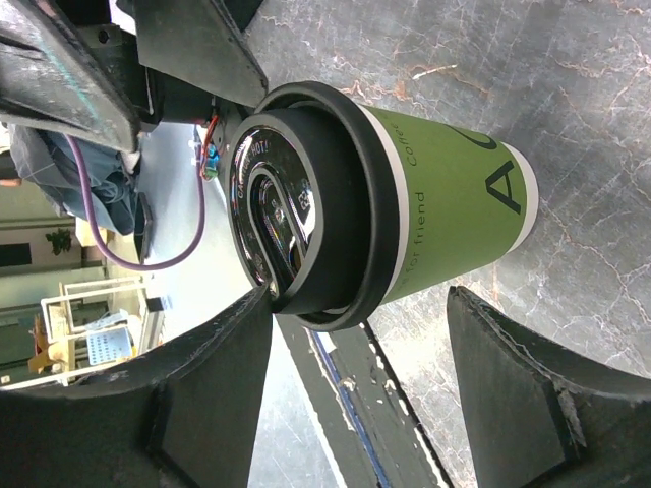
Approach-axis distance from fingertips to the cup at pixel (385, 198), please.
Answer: 0.008 m.
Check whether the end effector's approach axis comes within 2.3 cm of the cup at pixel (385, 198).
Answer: Nope.
